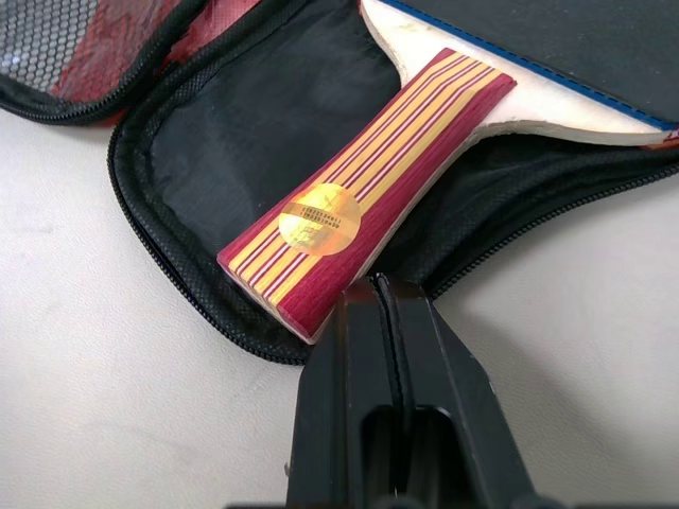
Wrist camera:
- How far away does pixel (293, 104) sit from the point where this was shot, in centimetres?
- 14.3 cm
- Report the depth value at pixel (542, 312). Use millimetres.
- 108 mm
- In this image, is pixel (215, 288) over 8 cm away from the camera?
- Yes
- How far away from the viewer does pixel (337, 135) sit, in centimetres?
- 13.5 cm
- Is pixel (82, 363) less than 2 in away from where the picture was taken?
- No
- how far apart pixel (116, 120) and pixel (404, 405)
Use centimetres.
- 14.5 cm
